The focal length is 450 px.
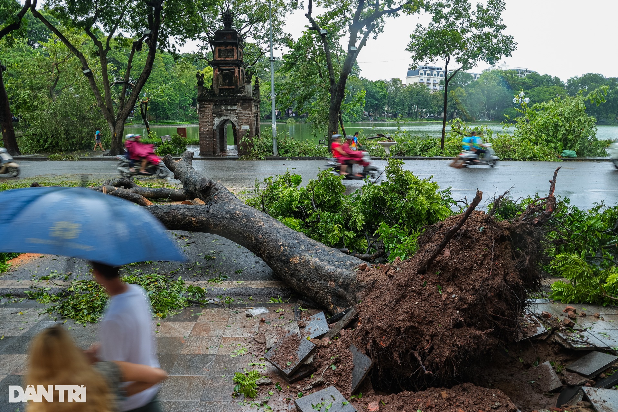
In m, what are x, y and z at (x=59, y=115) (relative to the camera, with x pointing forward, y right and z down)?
(31.86, -17.85, -6.46)

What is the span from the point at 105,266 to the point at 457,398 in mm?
2931

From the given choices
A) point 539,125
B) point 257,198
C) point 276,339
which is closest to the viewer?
point 276,339

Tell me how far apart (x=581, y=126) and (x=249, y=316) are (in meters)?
25.5

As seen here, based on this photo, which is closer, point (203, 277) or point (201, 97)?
point (203, 277)

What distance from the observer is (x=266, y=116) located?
7950 centimetres

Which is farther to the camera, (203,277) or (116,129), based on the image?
(116,129)

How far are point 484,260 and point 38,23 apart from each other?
70549 mm

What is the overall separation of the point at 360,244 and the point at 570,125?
22626 mm

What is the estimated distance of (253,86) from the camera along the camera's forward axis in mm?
30844

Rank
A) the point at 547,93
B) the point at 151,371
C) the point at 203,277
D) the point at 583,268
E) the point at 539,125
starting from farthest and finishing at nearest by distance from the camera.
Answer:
the point at 547,93 > the point at 539,125 > the point at 203,277 > the point at 583,268 > the point at 151,371

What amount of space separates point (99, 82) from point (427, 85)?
50.1 meters

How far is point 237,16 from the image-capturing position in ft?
122

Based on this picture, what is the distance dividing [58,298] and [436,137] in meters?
32.3

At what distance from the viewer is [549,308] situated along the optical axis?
573cm

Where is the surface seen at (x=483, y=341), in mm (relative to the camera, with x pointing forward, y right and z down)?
(3977, 1561, 1214)

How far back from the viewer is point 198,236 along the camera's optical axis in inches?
362

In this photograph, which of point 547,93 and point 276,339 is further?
point 547,93

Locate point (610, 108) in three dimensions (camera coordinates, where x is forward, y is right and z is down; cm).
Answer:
(2956, 1998, -644)

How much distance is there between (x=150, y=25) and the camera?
25.4 m

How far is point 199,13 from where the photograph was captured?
3109 cm

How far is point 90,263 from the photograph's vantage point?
94.7 inches

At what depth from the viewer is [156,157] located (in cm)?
1716
